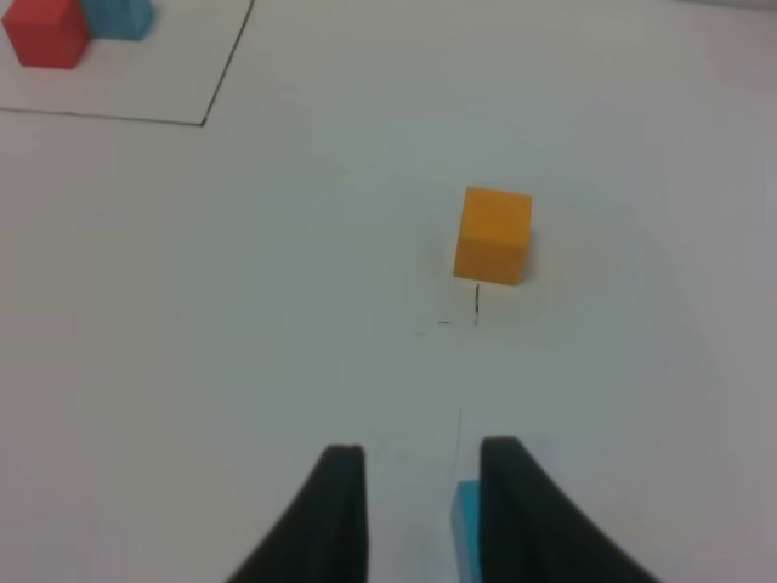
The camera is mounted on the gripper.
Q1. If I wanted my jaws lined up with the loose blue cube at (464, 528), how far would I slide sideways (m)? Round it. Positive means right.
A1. 0.03

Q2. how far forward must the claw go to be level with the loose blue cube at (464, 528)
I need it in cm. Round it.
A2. 17

